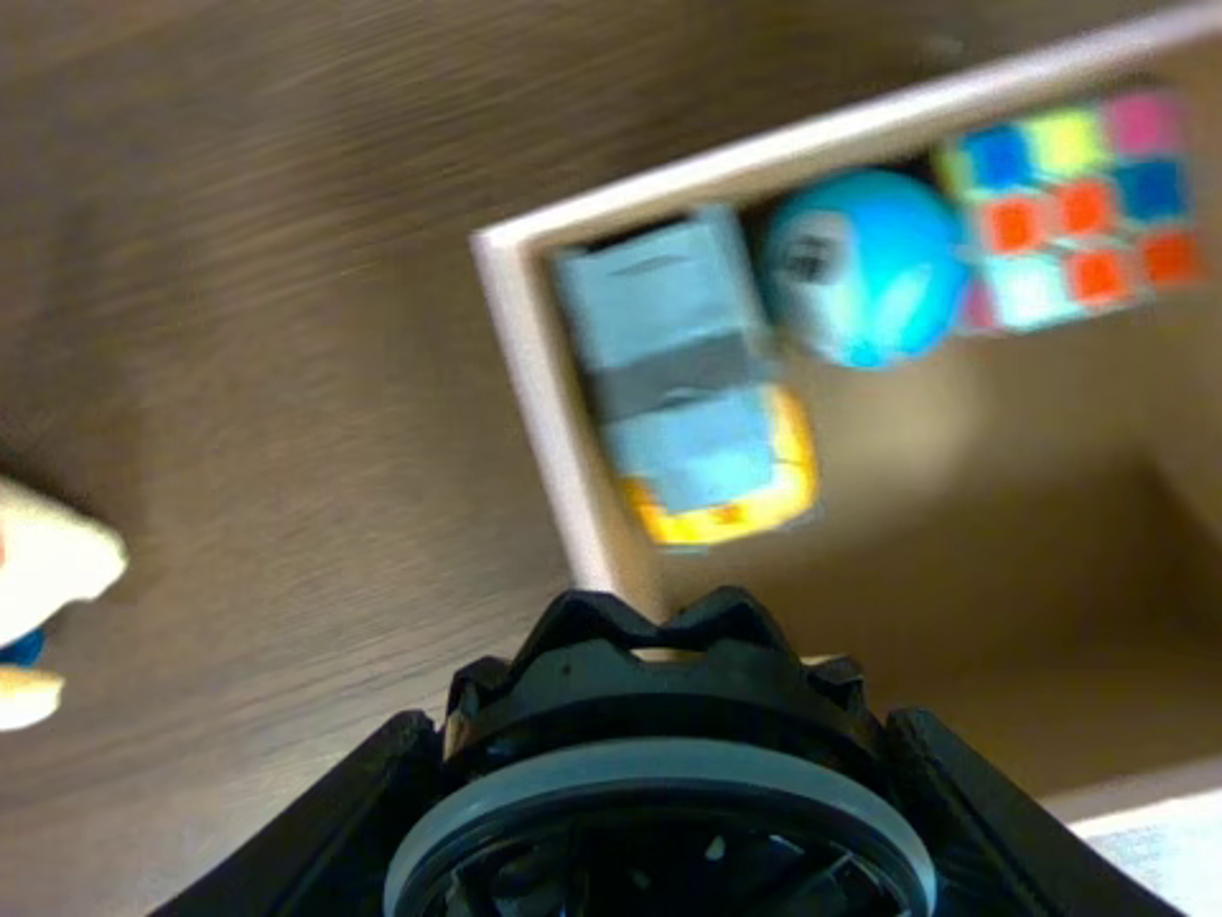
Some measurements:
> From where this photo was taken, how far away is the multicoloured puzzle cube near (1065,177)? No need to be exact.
9 inches.
